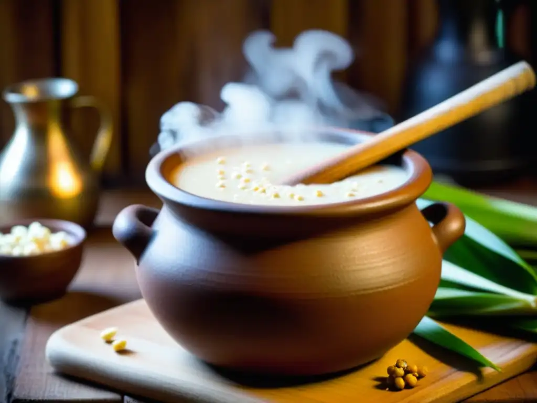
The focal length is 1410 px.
**would the clay pot @ <288, 272> be more than 40 centimetres across**
No

**How long is the pot rim @ <330, 209>, as best you can tell in centimeters?**
I'd say 18.9 centimetres.

**Whats the length of the creamy white liquid @ <272, 168>
(Unit: centimeters)**
I'd put the creamy white liquid @ <272, 168> at 17.2 centimetres.

**Straight-line distance, the green leaf @ <450, 341> to the clay pot @ <288, 272> in centimeters?**
16.8 centimetres or so.

